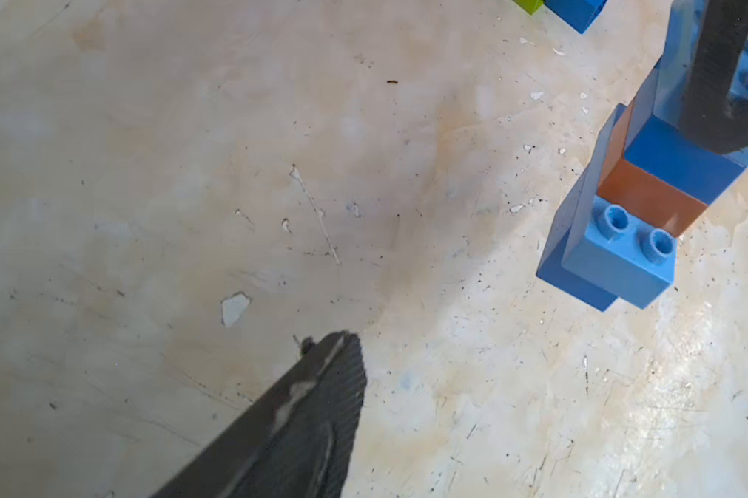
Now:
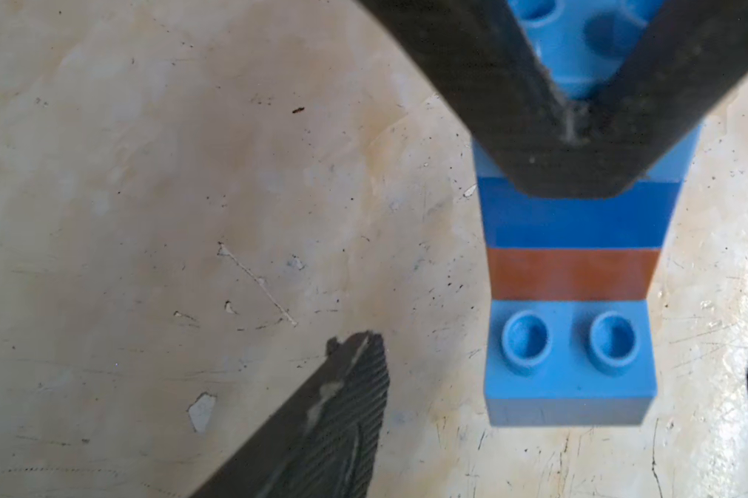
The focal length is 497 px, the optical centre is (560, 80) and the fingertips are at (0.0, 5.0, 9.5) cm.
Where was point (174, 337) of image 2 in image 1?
[229, 231]
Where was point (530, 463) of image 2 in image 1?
[508, 469]
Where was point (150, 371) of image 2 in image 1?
[199, 253]
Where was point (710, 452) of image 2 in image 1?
out of view
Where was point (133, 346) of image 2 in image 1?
[190, 225]
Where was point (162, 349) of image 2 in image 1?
[215, 237]
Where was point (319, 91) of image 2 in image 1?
[413, 74]
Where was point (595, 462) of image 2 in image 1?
[563, 489]
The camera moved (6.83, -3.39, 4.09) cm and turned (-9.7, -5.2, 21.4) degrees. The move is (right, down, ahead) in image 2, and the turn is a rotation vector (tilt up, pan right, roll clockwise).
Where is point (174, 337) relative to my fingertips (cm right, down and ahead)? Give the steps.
Same point in image 1: (229, 231)
Lens distortion: small
Without the rotation = (229, 231) rotated by (9.7, 5.2, -21.4) degrees = (359, 230)
Shift in x = 359 − 174 = 185 px
Pixels from centre = 359 − 560 = -201 px
Depth = (focal length × move right − pixels from centre × move ahead) ÷ shift = (497 × 6.83 − (-201) × 4.09) ÷ 185 = (3394.51 − (-822.09)) ÷ 185 = 4216.6 ÷ 185 = 22.8 cm
Right of the camera ≈ -17.8 cm
Down from the camera ≈ 11.1 cm
From the fingertips = (right, down, depth) − fingertips = (-17.8, 11.1, 22.8) − (0.0, 5.0, 9.5) = (-17.8, 6.1, 13.3) cm
Between the fingers? no
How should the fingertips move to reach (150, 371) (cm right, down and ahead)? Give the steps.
Same point in image 1: (199, 253)
Lens distortion: small
Without the rotation = (199, 253) rotated by (9.7, 5.2, -21.4) degrees = (344, 256)
Shift in x = 344 − 150 = 194 px
Pixels from centre = 344 − 560 = -216 px
Depth = (focal length × move right − pixels from centre × move ahead) ÷ shift = (497 × 6.83 − (-216) × 4.09) ÷ 194 = (3394.51 − (-883.44)) ÷ 194 = 4277.95 ÷ 194 = 22.1 cm
Right of the camera ≈ -18.3 cm
Down from the camera ≈ 12.2 cm
From the fingertips = (right, down, depth) − fingertips = (-18.3, 12.2, 22.1) − (0.0, 5.0, 9.5) = (-18.3, 7.2, 12.6) cm
Between the fingers? no
